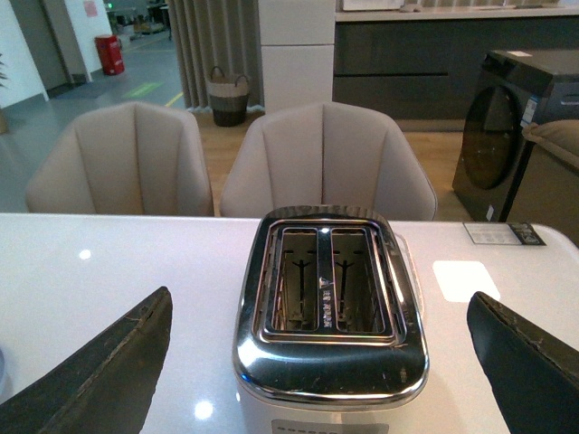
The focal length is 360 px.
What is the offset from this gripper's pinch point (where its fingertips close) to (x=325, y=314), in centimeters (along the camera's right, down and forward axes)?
(2.2, 5.5, 19.8)

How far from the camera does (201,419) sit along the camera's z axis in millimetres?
422

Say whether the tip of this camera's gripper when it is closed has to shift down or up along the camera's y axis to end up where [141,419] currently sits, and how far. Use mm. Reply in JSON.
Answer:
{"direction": "down", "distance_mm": 24}

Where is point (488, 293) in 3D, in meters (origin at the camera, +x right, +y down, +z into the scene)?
(0.327, 0.119, 0.589)

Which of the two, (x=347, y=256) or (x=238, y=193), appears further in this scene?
(x=238, y=193)

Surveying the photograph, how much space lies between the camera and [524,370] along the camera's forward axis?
0.079m

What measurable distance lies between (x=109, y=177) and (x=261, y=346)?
86.5 centimetres

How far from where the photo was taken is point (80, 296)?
1.963 feet

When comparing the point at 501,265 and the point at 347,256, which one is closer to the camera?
the point at 347,256

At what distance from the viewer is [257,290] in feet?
1.051

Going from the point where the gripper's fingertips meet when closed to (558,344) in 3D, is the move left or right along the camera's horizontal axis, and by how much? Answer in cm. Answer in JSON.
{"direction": "right", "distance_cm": 5.0}

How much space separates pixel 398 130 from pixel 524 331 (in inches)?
33.95

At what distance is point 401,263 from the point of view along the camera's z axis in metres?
0.357

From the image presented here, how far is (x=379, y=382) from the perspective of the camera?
247 millimetres

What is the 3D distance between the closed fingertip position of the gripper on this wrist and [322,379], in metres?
0.174

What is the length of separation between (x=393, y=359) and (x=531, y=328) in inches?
7.71

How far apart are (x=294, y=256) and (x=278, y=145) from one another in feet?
1.700

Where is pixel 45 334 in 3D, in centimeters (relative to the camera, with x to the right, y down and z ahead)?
(-36.0, 16.9, 52.7)

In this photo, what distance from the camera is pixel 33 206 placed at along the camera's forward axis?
0.882 m

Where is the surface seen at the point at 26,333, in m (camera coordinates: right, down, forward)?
(-0.391, 0.167, 0.531)

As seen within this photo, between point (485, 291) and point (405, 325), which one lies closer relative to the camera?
point (405, 325)

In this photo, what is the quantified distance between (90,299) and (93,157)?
1.657 ft

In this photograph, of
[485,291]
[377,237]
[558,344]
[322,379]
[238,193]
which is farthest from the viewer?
[238,193]

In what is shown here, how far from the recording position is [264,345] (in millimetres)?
273

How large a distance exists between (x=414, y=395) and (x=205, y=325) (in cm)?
36.4

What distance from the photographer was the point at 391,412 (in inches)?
9.66

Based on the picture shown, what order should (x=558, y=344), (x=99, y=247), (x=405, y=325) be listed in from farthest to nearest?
(x=99, y=247) > (x=405, y=325) > (x=558, y=344)
